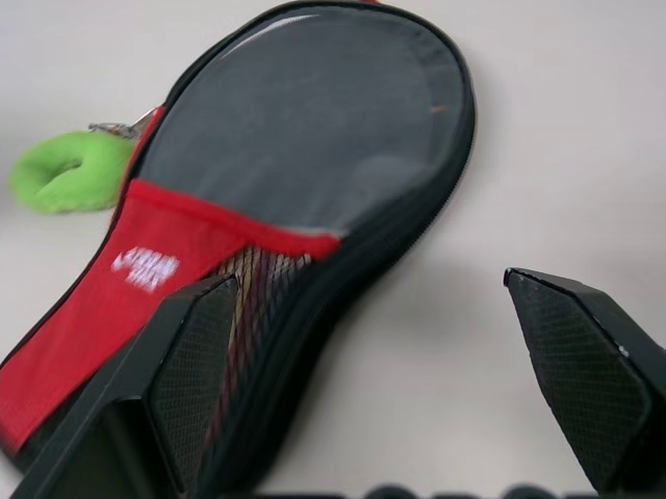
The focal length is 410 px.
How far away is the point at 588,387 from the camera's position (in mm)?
72

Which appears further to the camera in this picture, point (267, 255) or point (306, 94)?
point (306, 94)

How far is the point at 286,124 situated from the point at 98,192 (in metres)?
0.117

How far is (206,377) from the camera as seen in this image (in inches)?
3.19

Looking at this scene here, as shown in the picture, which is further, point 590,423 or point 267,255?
point 267,255

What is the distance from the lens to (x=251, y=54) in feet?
0.859

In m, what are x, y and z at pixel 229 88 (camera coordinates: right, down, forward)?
(-0.060, -0.098, 0.250)

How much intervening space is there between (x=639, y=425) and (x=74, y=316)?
0.204 meters

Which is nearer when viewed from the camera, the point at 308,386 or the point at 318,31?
the point at 308,386

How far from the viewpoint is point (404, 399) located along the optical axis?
16.1cm

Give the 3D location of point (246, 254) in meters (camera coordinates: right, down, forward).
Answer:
(-0.036, 0.002, 0.179)

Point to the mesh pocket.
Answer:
(260, 281)

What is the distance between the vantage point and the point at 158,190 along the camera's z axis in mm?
209

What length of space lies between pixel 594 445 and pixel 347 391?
0.356 ft

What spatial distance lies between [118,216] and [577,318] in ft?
0.681

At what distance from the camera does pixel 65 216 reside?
247 mm

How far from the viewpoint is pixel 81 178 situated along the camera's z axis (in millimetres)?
238

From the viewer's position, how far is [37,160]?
24.6 centimetres
